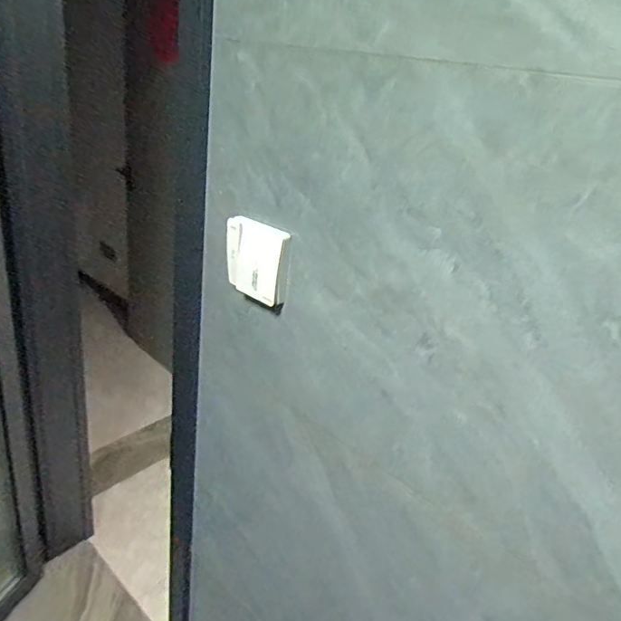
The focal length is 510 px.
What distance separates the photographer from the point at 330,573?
26.48 inches

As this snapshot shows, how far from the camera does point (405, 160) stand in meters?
0.444

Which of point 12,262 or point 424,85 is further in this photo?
point 12,262

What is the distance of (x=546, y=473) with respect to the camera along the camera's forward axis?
0.432 m

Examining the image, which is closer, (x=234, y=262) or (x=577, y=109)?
(x=577, y=109)

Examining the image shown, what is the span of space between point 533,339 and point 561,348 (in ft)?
0.070

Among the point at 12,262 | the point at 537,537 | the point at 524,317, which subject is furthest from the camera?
the point at 12,262

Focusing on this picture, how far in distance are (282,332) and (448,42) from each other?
358mm

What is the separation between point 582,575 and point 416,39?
46.4 centimetres

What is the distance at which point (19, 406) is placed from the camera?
4.943 ft

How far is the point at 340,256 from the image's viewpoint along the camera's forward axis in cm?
52.0

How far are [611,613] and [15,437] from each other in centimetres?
160.1

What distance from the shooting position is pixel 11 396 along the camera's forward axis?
1.475 metres

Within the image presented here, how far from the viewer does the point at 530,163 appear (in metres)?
0.376

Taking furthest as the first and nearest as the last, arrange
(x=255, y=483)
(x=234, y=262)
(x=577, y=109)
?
(x=255, y=483)
(x=234, y=262)
(x=577, y=109)

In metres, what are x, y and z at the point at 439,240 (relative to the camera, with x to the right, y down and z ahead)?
(0.112, -0.061, 0.440)

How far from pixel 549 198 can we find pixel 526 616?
1.252 ft

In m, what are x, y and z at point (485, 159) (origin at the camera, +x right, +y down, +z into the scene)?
(0.139, -0.120, 0.398)

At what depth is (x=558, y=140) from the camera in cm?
36.0

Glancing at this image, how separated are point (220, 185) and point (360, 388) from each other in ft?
0.965

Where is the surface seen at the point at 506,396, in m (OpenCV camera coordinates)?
(0.167, 0.072, 0.438)

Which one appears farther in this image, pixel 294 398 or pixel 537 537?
pixel 294 398

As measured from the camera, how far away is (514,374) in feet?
1.405
